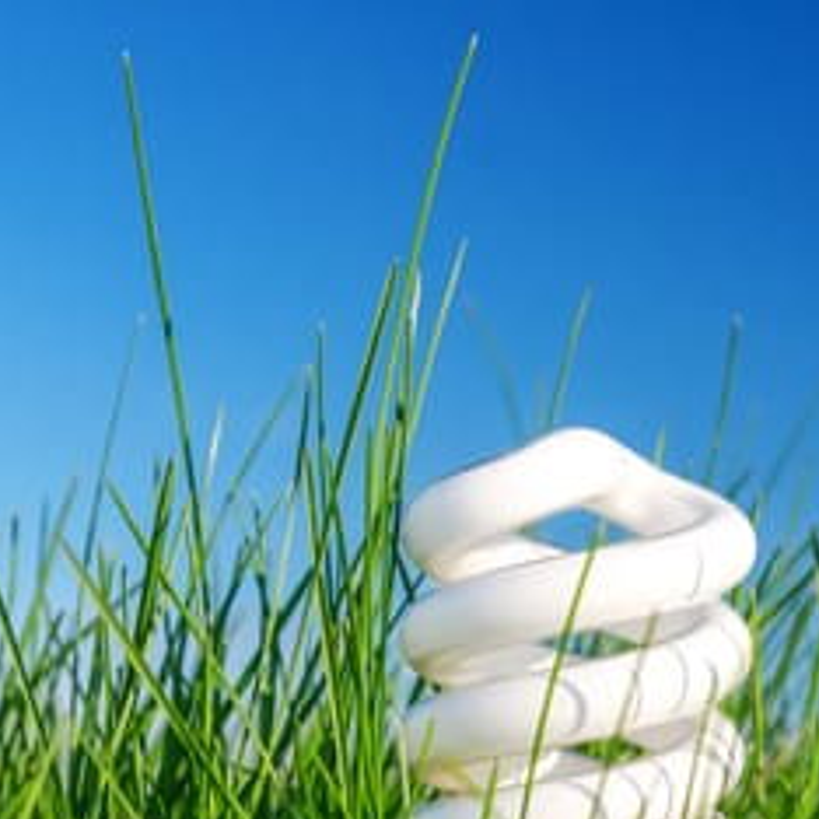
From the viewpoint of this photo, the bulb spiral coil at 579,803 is 0.458 m away.
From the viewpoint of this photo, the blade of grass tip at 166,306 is 0.432 m away.
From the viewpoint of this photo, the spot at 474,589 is 0.459 m away.
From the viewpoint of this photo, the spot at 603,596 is 0.456 m away.
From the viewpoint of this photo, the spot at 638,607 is 0.461 m away.
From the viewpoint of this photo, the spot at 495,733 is 0.460 m away.
